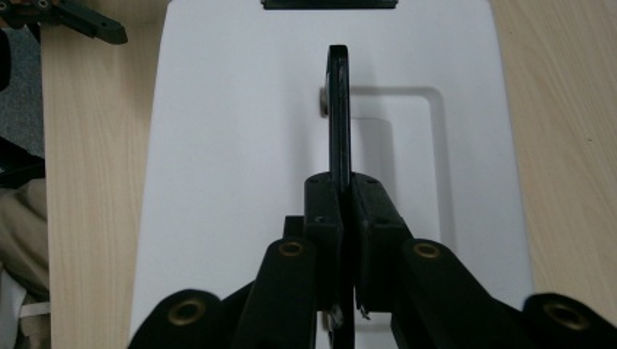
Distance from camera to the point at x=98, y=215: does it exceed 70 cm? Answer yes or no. No
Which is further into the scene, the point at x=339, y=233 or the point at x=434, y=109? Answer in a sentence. Looking at the point at x=339, y=233 and the point at x=434, y=109, the one further back is the point at x=434, y=109.
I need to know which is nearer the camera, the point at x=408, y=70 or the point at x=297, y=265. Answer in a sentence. Comparing the point at x=408, y=70 with the point at x=297, y=265, the nearer to the camera is the point at x=297, y=265.
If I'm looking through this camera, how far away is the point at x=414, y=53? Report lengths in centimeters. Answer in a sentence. The z-distance from the camera to the point at x=414, y=53 is 15.4 cm.
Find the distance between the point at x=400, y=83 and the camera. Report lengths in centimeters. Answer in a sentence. Along the camera's viewing axis, the point at x=400, y=83 is 15.1 cm out.
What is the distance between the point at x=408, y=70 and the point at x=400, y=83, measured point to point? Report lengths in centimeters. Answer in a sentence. Measured in 3D, the distance from the point at x=408, y=70 to the point at x=400, y=83 is 0.8 cm.
